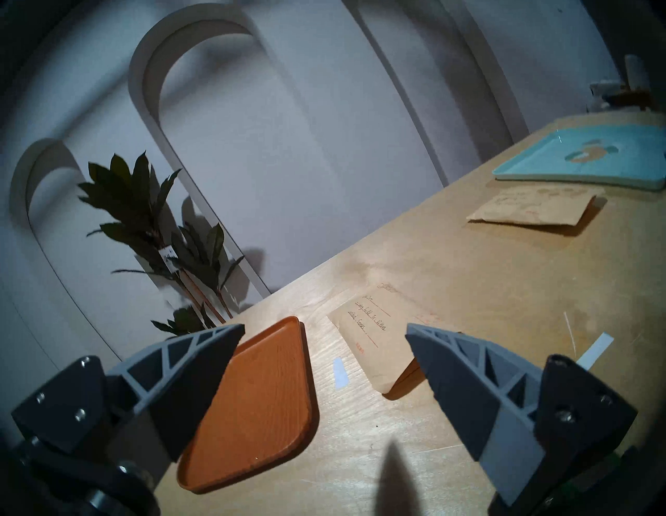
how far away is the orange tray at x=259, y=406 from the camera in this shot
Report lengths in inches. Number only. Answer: 10.7
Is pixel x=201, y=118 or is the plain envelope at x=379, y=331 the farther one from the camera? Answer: pixel x=201, y=118
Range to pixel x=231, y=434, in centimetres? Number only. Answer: 25.0
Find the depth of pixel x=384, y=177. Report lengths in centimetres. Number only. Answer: 147.2
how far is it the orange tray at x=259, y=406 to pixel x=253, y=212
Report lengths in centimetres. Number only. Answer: 143.9
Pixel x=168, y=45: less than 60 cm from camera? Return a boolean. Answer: False
